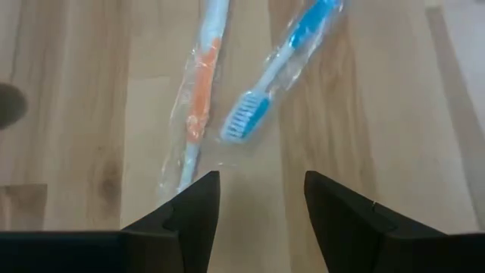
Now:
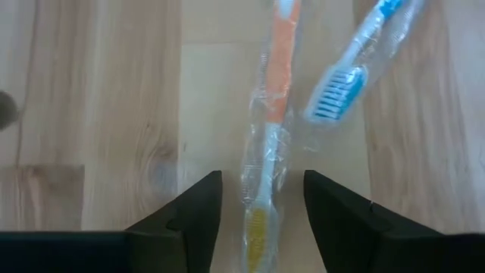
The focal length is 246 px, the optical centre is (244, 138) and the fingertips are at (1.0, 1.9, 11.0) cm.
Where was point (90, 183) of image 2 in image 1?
[51, 199]
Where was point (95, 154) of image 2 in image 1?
[56, 174]
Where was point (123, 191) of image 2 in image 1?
[79, 206]
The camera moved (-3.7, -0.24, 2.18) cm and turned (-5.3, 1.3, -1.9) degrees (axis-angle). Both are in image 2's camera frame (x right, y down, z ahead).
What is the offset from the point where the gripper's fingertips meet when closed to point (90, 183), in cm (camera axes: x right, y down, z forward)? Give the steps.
Match in image 1: (51, 199)
Lens distortion: small
Corrected for the turn = (51, 199) rotated by (5.3, -1.3, 1.9) degrees = (44, 170)
Parallax in x = 44 - 90 = -46 px
Pixels from centre = 44 - 244 = -200 px
Depth = (focal length * move right - pixels from centre * move ahead) / parallax = (246 * (-3.7) - (-200) * 2.18) / (-46) = (-910.2 - (-436)) / (-46) = -474.2 / (-46) = 10.3 cm
Right of the camera = (x - centre x) * depth / focal length = (90 - 244) * 10.3 / 246 = -6.4 cm
Down from the camera = (y - centre y) * depth / focal length = (183 - 138) * 10.3 / 246 = 1.9 cm
Offset = (right, down, depth) - fingertips = (-6.4, 1.9, 10.3) - (1.0, 1.9, 11.0) = (-7.4, 0.0, -0.7) cm
Between the fingers? no
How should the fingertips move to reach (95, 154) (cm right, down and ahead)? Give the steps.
Match in image 1: (56, 174)
Lens distortion: small
Corrected for the turn = (56, 174) rotated by (5.3, -1.3, 1.9) degrees = (48, 145)
Parallax in x = 48 - 95 = -47 px
Pixels from centre = 48 - 244 = -196 px
Depth = (focal length * move right - pixels from centre * move ahead) / parallax = (246 * (-3.7) - (-196) * 2.18) / (-47) = (-910.2 - (-427.28)) / (-47) = -482.92 / (-47) = 10.3 cm
Right of the camera = (x - centre x) * depth / focal length = (95 - 244) * 10.3 / 246 = -6.2 cm
Down from the camera = (y - centre y) * depth / focal length = (154 - 138) * 10.3 / 246 = 0.7 cm
Offset = (right, down, depth) - fingertips = (-6.2, 0.7, 10.3) - (1.0, 1.9, 11.0) = (-7.2, -1.2, -0.7) cm
Between the fingers? no
